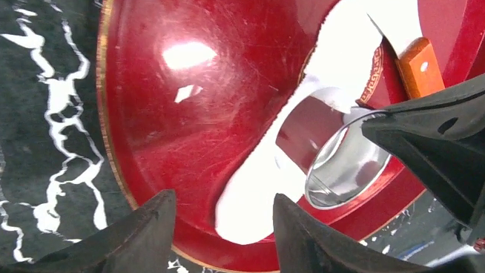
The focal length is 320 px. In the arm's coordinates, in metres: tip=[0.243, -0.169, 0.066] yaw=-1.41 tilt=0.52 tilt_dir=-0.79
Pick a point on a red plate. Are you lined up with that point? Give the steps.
Red plate: at (179, 145)
Where the gripper would land: (187, 147)
Offset right in the image: about -0.005 m
Offset up in the image: about 0.003 m
Image right, in the arm's axes = (cos(yaw), sin(yaw)) = (cos(-1.41), sin(-1.41)) = (0.160, -0.987)
Image up, in the arm's axes = (-sin(yaw), cos(yaw)) = (0.987, 0.160)
Move = offset right * image right + offset up * image up = -0.005 * (0.160, -0.987) + 0.003 * (0.987, 0.160) = (0.002, 0.005) m
Goal = tip + move = (0.243, -0.169) + (0.002, 0.005) = (0.245, -0.164) m
Distance to move = sqrt(0.002^2 + 0.005^2) = 0.005 m
Lined up (within 0.02 m)? 0.005 < 0.02, so yes
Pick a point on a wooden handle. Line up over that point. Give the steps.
Wooden handle: at (417, 63)
Where the gripper would land: (187, 147)
Offset right in the image: about 0.159 m
Offset up in the image: about 0.034 m
Image right, in the arm's axes = (cos(yaw), sin(yaw)) = (cos(-1.41), sin(-1.41)) = (0.160, -0.987)
Image up, in the arm's axes = (-sin(yaw), cos(yaw)) = (0.987, 0.160)
Move = offset right * image right + offset up * image up = 0.159 * (0.160, -0.987) + 0.034 * (0.987, 0.160) = (0.059, -0.151) m
Goal = tip + move = (0.243, -0.169) + (0.059, -0.151) = (0.302, -0.320) m
Distance to move = sqrt(0.059^2 + (-0.151)^2) = 0.162 m
Lined up already (within 0.02 m)? 0.162 >= 0.02, so no
